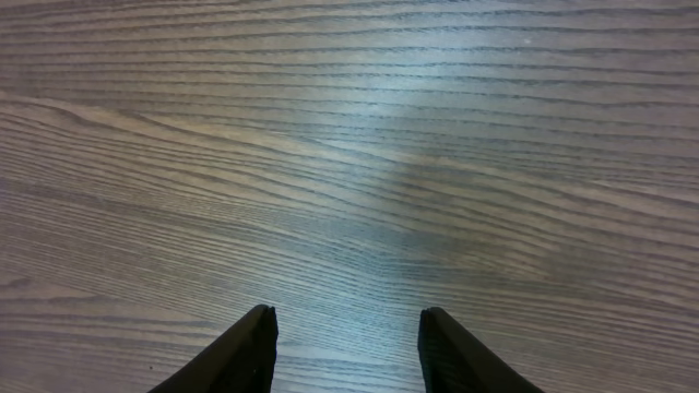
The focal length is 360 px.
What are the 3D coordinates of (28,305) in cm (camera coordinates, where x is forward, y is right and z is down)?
(32.7, -29.5, 10.2)

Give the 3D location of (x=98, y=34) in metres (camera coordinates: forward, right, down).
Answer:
(0.257, -0.181, -0.118)

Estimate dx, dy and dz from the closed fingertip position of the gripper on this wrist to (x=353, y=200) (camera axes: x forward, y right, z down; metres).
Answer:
(0.155, 0.005, -0.031)

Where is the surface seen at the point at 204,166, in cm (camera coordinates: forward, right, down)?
(26.4, -10.6, -2.1)

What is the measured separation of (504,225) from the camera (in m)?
0.236

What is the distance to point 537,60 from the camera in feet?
0.692

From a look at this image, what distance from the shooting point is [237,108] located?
250 mm

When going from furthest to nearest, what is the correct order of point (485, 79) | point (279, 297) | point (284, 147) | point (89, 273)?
point (89, 273) > point (279, 297) > point (284, 147) > point (485, 79)

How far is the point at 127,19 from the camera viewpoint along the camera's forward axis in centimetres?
25.1

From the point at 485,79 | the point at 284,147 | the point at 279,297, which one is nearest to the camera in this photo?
the point at 485,79

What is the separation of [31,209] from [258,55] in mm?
246

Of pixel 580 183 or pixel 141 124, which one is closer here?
pixel 580 183

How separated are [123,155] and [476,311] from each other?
0.291 m

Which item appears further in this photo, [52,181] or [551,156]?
[52,181]

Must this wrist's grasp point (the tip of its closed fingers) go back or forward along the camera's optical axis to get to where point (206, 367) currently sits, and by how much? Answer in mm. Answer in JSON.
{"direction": "back", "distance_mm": 34}

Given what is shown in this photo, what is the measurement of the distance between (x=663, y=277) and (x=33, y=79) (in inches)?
18.62

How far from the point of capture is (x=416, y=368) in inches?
10.62

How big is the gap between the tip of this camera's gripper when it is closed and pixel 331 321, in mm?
190

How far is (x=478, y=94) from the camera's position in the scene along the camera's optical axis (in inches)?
8.70

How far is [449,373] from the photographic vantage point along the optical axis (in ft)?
0.233

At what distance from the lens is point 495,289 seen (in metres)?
0.246

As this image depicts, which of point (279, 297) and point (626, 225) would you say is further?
point (279, 297)

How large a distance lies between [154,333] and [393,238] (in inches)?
8.98

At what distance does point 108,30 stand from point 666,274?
1.362ft

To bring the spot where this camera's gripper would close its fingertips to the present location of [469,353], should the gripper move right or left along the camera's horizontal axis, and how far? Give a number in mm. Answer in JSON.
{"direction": "right", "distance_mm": 23}

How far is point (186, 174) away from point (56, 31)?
0.469ft

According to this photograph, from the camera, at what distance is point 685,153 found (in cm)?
20.8
